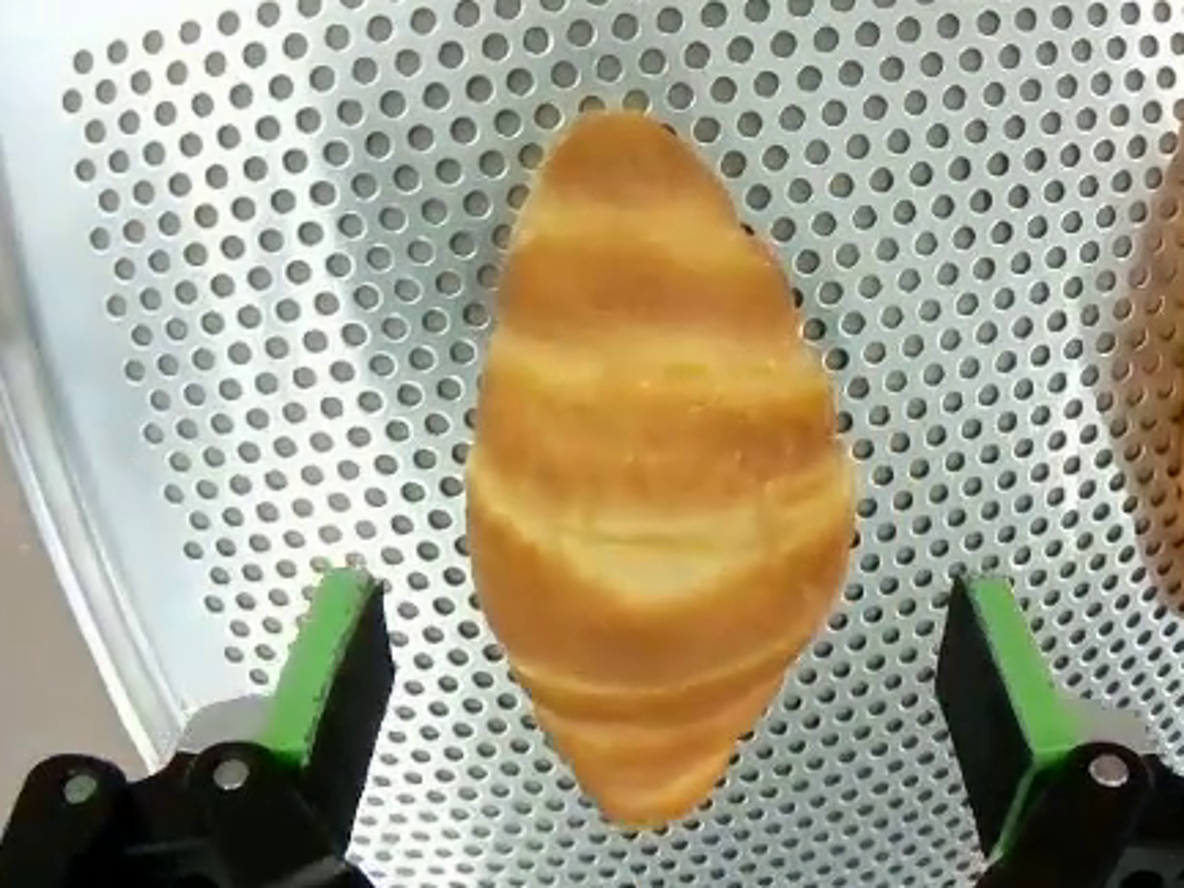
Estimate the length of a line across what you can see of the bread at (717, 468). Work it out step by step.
Real size ≈ 6.5 cm
Endpoints: (470, 468), (851, 468)
Size in pixels = 851 − 470 = 381 px
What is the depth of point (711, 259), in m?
0.154
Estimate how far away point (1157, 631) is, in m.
0.226
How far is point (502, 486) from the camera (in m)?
0.156
